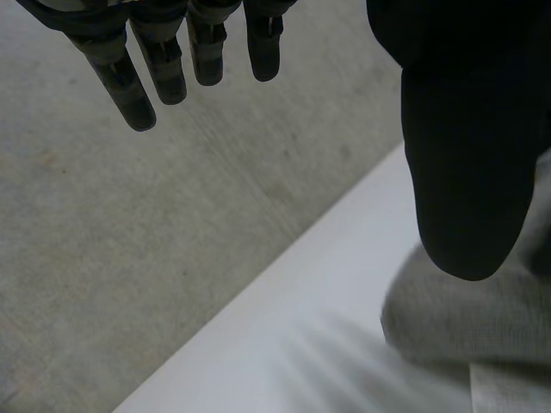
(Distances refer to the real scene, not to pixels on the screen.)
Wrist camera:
The straight-line distance between the spot at (17, 47) and the spot at (94, 286) is forty-two centimetres.
Looking through the camera, the spot at (21, 335) is about fifty-six centimetres away.
Along the camera's viewing axis, the spot at (78, 172) is fifty-nine centimetres out.
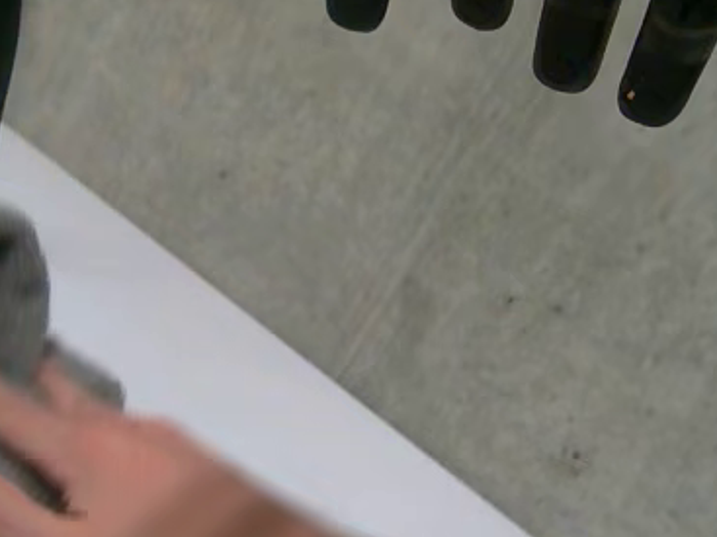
The straight-line distance between the spot at (2, 192) and the spot at (419, 469) is forty-six centimetres.
Looking through the camera, the spot at (272, 149) is about seventy-four centimetres away.
Along the camera's viewing axis, the spot at (616, 219) is sixty centimetres out.
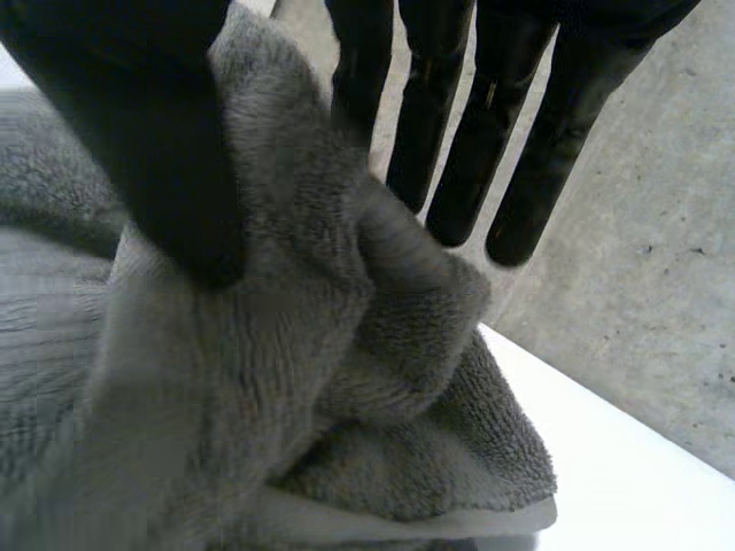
The straight-line distance between the spot at (589, 145) and the spot at (470, 77) is seventeen centimetres.
Looking through the camera, the spot at (470, 77) is about fifty-six centimetres away.
Along the camera's viewing axis, the spot at (611, 273) is forty-six centimetres out.
